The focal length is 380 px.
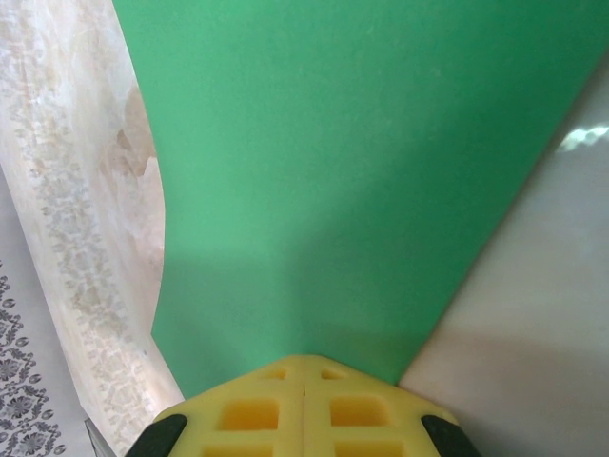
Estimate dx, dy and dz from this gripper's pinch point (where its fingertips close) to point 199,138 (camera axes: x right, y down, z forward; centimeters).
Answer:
(-3.0, -6.1, 0.9)

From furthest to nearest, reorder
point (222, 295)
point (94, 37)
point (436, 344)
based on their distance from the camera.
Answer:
point (94, 37) > point (222, 295) > point (436, 344)

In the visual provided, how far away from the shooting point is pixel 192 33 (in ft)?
0.298

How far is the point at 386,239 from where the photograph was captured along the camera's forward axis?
0.227 feet

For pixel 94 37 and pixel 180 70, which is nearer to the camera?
pixel 180 70

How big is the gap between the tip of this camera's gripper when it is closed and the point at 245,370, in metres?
0.031

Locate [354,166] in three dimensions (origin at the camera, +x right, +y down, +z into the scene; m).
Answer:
(0.009, -0.012, 0.070)

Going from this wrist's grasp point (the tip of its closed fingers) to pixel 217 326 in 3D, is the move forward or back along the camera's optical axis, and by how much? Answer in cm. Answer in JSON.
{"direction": "forward", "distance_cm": 2.9}

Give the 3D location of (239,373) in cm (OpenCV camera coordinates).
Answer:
(-2.1, 4.5, 11.9)

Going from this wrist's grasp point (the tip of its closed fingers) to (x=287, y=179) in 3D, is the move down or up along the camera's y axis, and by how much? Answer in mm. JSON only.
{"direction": "up", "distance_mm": 47}

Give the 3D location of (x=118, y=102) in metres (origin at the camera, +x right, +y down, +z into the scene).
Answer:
(-0.070, -0.049, 0.139)

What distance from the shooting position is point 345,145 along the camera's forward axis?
0.229 ft

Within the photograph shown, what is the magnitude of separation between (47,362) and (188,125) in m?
0.582

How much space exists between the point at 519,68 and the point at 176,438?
7.1cm

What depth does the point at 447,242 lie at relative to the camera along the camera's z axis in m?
0.061

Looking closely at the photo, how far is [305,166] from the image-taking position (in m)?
0.078

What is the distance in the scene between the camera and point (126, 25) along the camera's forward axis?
0.378 feet

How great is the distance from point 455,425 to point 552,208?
0.038 metres

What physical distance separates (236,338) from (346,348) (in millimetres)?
45

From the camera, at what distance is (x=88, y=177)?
19.7 cm

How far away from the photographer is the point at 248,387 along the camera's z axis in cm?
7.3

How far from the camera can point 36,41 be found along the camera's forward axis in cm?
20.1

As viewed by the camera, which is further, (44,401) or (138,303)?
(44,401)

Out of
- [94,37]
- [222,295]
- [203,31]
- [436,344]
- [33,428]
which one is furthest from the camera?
[33,428]
